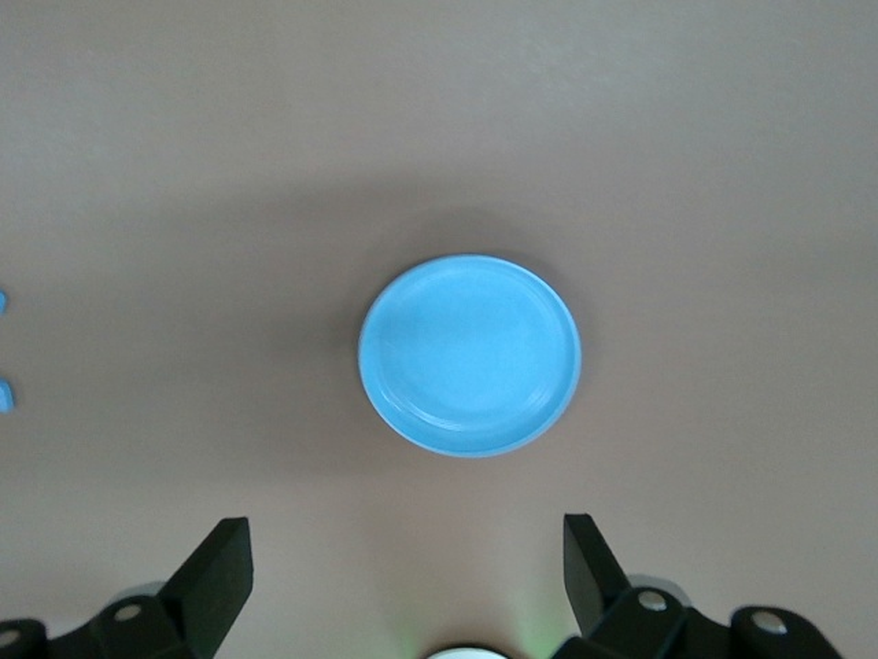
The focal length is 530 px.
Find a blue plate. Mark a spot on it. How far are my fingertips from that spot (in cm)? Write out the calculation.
Where the fingertips would meet: pixel (407, 525), depth ≈ 16.4 cm
Blue plate: pixel (471, 353), depth ≈ 49.7 cm
Forward = object depth − fingertip depth = 49.7 − 16.4 = 33.3 cm
Right of the fingertips ≈ 3.8 cm
Down from the fingertips ≈ -3.9 cm
Straight-line distance = √(forward² + right² + down²) = √(33.3² + 3.8² + (-3.9)²) = 33.7 cm
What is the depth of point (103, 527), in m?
0.592
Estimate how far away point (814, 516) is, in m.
0.549
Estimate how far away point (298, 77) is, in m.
0.420
